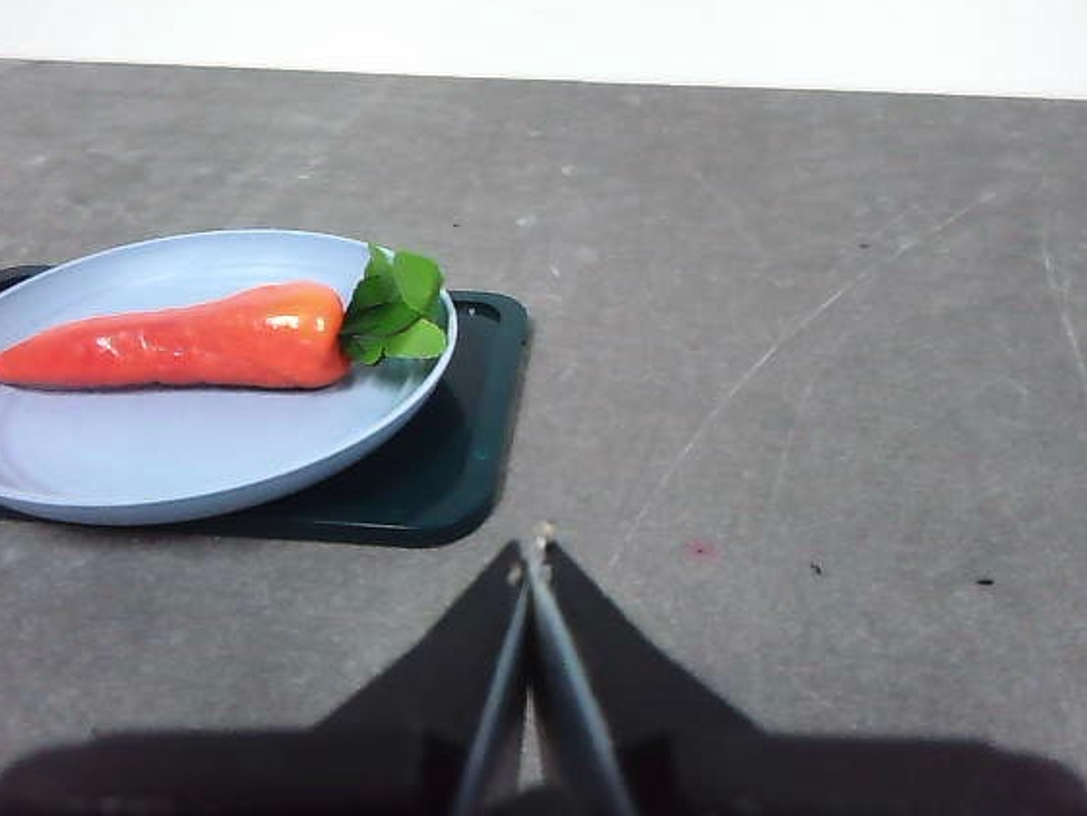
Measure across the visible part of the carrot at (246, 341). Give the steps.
Real size ≈ 15.4 cm
Opposite edges: (57, 389), (439, 293)
Size in pixels = √((439 − 57)² + (389 − 293)²) = 394 px
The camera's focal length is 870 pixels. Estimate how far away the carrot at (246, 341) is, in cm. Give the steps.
Distance = focal length × real size ÷ size in pixels = 870 × 15.4 ÷ 394 = 34.0 cm
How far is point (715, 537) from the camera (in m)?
0.299
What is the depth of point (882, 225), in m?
0.500
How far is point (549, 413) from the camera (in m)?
0.356
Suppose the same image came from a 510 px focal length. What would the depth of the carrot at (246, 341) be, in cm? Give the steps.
Distance = focal length × real size ÷ size in pixels = 510 × 15.4 ÷ 394 = 19.9 cm
